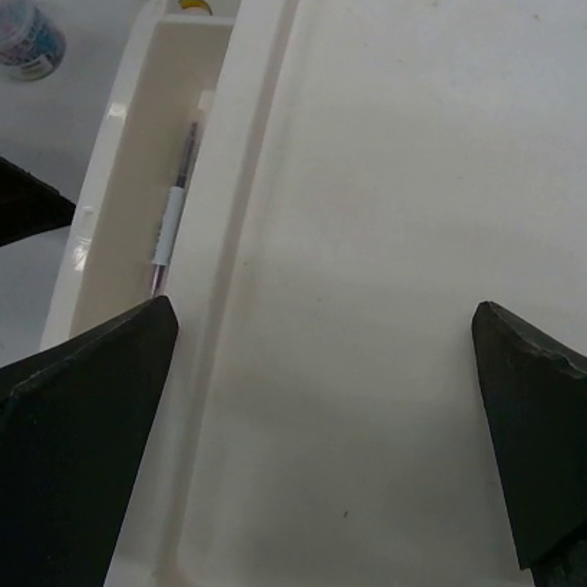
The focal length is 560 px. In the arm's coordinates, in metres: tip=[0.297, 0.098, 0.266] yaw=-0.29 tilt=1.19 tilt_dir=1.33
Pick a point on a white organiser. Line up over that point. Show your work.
White organiser: at (526, 105)
Where the gripper would land: (326, 318)
Error right in the image ≈ 0.059 m
Error up in the image ≈ 0.064 m
Image right, in the arm's axes = (cos(yaw), sin(yaw)) = (cos(-0.29), sin(-0.29)) = (0.958, -0.286)
Image up, in the arm's axes = (-sin(yaw), cos(yaw)) = (0.286, 0.958)
Move = error right · image right + error up · image up = 0.059 · (0.958, -0.286) + 0.064 · (0.286, 0.958) = (0.075, 0.044) m
New position = tip + move = (0.297, 0.098) + (0.075, 0.044) = (0.372, 0.142) m
Length of the move = √(0.075² + 0.044²) = 0.087 m
Lined up before the move (within 0.02 m)? 0.087 ≥ 0.02, so no
